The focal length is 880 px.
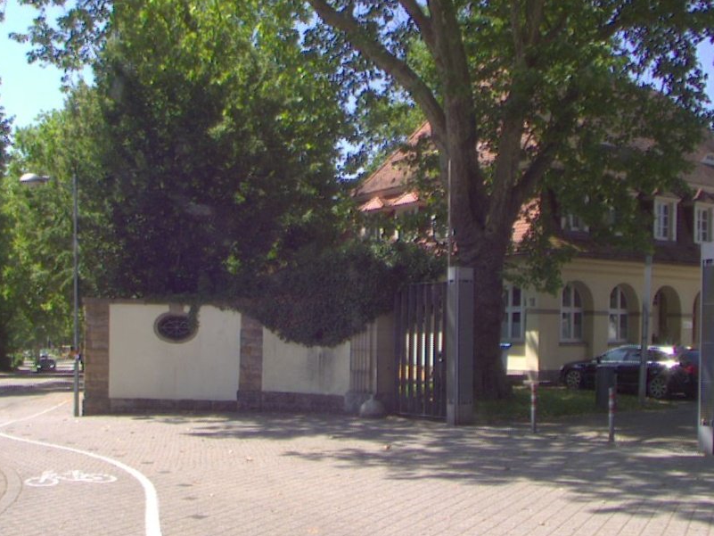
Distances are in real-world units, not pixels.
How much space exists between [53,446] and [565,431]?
9194mm

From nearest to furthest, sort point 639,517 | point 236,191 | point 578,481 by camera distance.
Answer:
point 639,517
point 578,481
point 236,191

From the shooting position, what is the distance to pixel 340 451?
13.1m

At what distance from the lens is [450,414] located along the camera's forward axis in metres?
17.3

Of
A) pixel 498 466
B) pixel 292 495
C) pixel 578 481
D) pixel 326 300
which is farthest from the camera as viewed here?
pixel 326 300

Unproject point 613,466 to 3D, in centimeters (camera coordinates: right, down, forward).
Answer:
(338, 255, 1176)

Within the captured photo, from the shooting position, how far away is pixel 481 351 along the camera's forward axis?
69.8 ft

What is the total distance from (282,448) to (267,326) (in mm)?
7790

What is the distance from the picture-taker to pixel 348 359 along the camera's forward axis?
19.8 meters

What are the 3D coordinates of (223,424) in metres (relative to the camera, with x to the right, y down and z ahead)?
(-2.74, 3.07, 17.48)

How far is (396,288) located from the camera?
62.2 feet

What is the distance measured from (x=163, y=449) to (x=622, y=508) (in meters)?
7.32

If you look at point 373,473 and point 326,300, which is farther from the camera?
point 326,300

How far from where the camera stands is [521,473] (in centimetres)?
1102

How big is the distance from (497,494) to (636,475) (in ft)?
8.58

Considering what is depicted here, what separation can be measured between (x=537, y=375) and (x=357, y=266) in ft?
38.5

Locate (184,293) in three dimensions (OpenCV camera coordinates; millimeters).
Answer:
(-4689, 665, 23308)

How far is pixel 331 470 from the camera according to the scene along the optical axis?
11032 millimetres

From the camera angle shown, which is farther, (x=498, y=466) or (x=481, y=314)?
(x=481, y=314)

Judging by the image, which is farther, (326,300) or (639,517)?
(326,300)

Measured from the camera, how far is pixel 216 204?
22943mm

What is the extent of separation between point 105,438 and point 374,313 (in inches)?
259

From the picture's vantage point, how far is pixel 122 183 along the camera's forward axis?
22.0m
